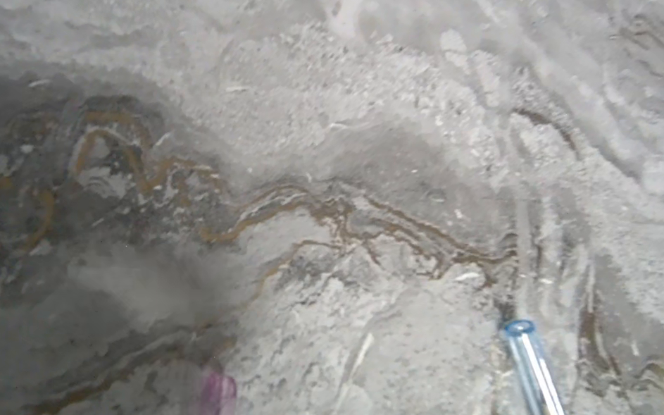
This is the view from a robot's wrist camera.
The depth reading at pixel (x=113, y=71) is 4 in.
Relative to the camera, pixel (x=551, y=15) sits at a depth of 8 in.
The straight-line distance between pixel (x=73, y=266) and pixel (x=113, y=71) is 2 in.
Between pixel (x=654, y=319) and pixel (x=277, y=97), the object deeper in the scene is pixel (x=654, y=319).
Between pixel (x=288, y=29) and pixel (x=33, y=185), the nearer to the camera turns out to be pixel (x=33, y=185).
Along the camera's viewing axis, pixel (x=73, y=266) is 4 in out.
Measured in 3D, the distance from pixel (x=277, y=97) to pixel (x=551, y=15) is 5 in.
